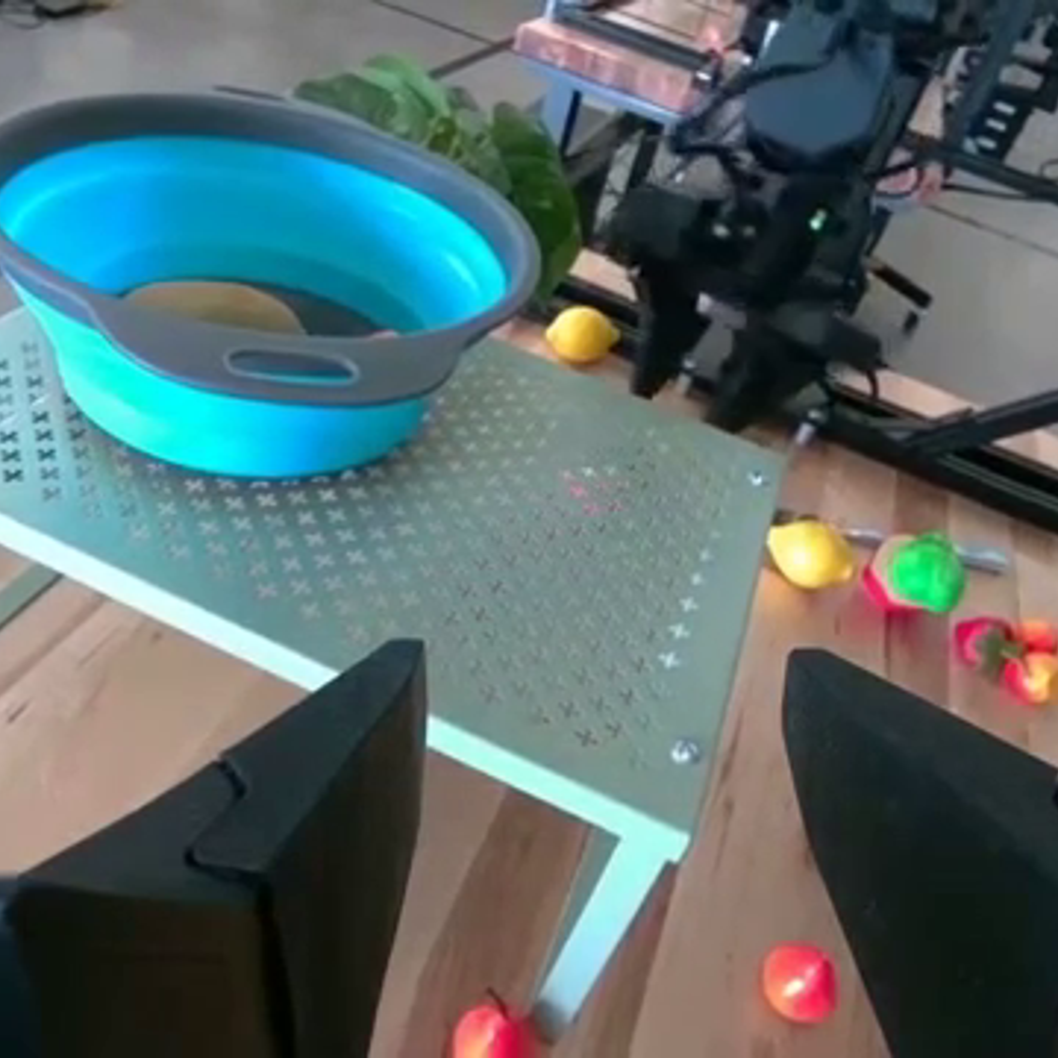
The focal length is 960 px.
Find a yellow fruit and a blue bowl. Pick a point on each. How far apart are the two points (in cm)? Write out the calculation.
Yellow fruit: at (580, 336), depth ~ 75.5 cm
Blue bowl: at (121, 192), depth ~ 38.2 cm
Offset in the image plane ~ 21.0 cm
Depth offset = 75.5 - 38.2 = 37.3 cm
Total distance = sqrt(offset in the image plane**2 + depth offset**2) = sqrt(21.0**2 + 37.3**2) = 42.8 cm
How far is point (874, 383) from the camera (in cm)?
81.7
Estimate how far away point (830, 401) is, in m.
0.78
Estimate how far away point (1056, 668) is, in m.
0.59
